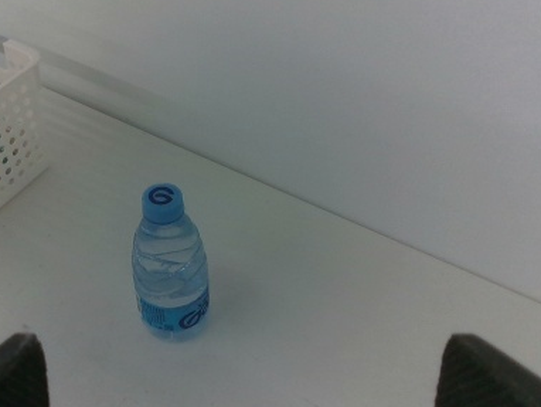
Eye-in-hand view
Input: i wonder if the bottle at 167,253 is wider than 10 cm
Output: No.
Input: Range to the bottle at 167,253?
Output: 510 mm.
